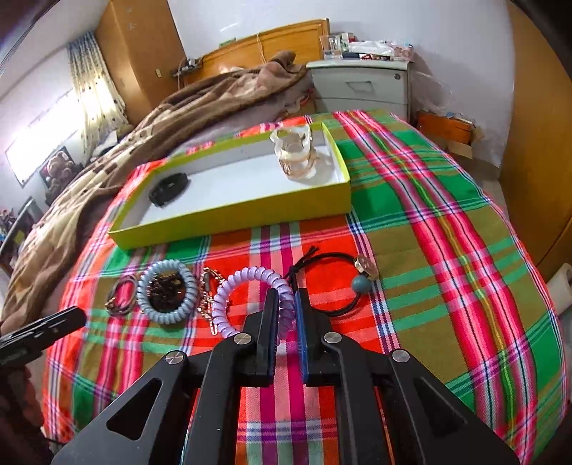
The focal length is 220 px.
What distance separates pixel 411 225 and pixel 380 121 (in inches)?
9.65

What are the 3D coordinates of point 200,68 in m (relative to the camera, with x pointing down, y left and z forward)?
(-1.464, 0.717, 1.343)

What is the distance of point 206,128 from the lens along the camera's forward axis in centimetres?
55.6

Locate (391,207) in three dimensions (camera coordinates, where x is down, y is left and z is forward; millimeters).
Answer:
(-29, -97, 180)

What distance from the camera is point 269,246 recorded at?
0.18 meters

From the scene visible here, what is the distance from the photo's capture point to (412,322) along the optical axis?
0.12 meters

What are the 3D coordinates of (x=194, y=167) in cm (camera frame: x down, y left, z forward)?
(-11.1, 13.7, 30.5)

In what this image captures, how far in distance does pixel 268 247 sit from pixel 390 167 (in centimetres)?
16.2

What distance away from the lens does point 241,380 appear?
0.218 feet

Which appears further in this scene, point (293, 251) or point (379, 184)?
point (379, 184)

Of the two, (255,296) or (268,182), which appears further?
(268,182)

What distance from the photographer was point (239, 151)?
0.957 ft

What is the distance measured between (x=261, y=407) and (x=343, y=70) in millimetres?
944

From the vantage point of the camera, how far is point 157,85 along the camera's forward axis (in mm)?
1354

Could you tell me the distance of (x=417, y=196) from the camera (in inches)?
7.13

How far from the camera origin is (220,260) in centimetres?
18.4

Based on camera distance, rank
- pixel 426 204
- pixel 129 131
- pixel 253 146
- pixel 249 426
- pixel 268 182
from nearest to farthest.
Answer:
pixel 249 426 < pixel 426 204 < pixel 268 182 < pixel 253 146 < pixel 129 131

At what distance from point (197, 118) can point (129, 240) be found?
531 mm

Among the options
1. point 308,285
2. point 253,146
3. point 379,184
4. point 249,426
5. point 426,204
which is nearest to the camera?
point 249,426

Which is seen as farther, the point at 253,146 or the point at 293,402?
the point at 253,146

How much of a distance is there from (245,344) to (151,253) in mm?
190

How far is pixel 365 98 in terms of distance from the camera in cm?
68.2

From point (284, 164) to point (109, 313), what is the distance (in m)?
0.25
